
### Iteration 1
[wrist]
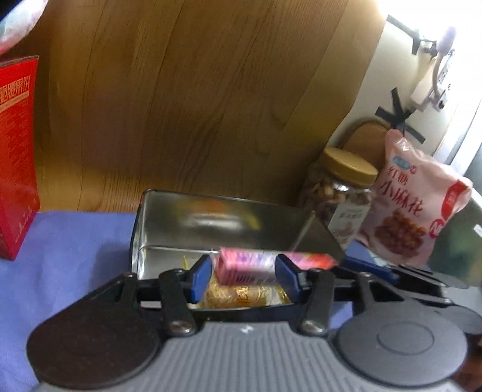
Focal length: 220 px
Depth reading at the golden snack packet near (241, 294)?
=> 141 mm.
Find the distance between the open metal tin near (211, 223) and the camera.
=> 238 mm.
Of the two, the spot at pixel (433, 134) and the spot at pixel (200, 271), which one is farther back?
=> The spot at pixel (433, 134).
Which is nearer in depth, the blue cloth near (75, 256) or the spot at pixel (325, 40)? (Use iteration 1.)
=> The blue cloth near (75, 256).
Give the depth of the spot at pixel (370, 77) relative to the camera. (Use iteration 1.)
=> 270 mm.

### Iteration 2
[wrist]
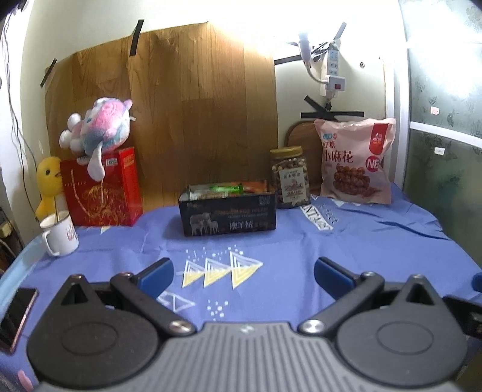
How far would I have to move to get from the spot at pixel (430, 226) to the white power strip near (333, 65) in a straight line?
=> 508 mm.

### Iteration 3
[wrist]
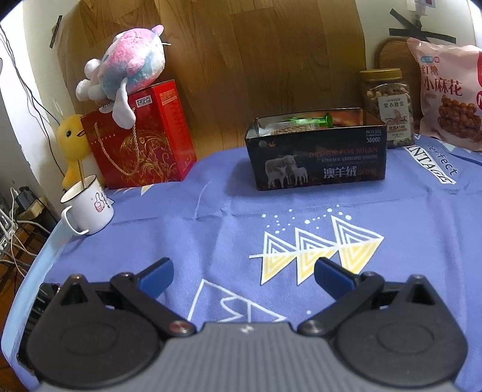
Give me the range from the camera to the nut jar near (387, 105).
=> 317 mm.
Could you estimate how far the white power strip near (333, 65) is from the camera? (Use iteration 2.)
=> 511 mm.
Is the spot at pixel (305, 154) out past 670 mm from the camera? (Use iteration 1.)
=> Nope.
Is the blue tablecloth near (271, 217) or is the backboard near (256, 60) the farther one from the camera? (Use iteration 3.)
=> The backboard.
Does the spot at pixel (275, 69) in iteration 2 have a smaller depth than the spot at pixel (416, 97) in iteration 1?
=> Nope.
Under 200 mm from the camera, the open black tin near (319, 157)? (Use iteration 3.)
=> Nope.
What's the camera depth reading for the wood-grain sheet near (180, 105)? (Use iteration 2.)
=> 541 mm.
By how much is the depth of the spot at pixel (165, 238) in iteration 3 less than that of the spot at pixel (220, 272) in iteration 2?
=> 70 mm.
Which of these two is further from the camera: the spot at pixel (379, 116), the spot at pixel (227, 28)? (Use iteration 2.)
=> The spot at pixel (379, 116).
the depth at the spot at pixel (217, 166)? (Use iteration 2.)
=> 628 mm.
